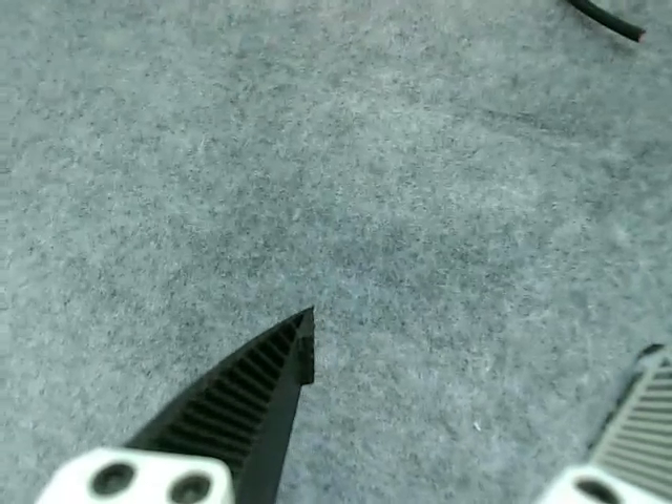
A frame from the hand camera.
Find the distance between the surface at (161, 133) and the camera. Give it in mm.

Somewhere near 238 millimeters.

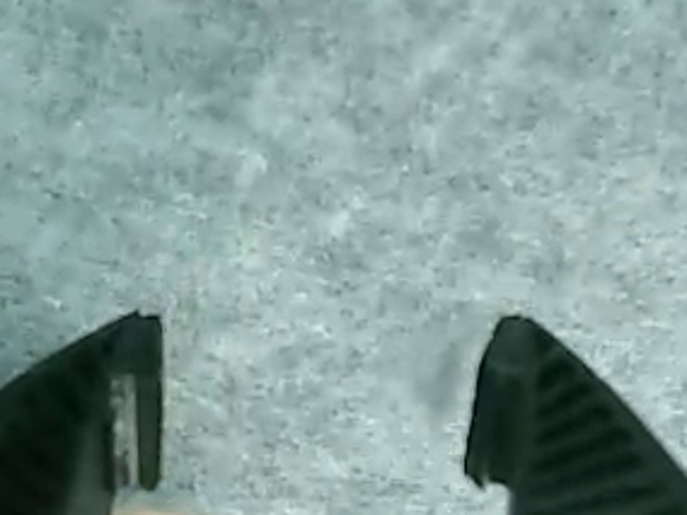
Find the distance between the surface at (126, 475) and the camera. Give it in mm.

Somewhere near 119 millimeters.

